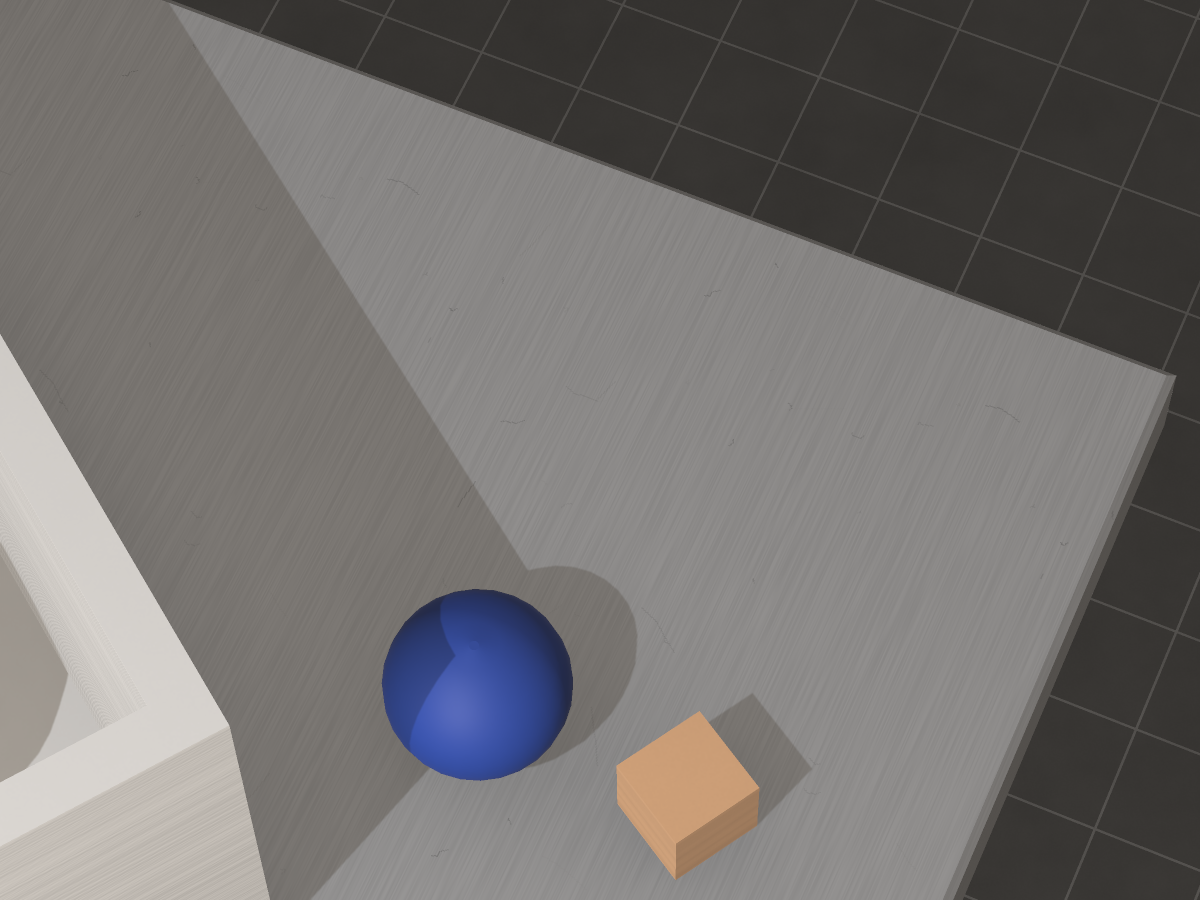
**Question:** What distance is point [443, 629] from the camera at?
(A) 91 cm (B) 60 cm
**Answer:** (A)

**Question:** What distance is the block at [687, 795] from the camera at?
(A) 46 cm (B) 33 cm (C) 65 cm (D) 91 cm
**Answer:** (D)

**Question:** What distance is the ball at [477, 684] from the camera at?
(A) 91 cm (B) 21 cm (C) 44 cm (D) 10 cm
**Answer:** (A)

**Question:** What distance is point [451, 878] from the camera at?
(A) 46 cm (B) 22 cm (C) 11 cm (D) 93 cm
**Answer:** (D)

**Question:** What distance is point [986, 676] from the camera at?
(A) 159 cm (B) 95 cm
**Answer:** (B)

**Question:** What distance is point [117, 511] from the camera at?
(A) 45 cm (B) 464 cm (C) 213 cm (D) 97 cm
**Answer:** (D)

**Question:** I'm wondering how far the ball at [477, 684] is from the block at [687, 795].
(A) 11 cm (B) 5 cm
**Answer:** (B)

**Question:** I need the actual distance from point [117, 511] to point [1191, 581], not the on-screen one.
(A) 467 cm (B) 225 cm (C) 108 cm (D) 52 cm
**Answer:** (C)

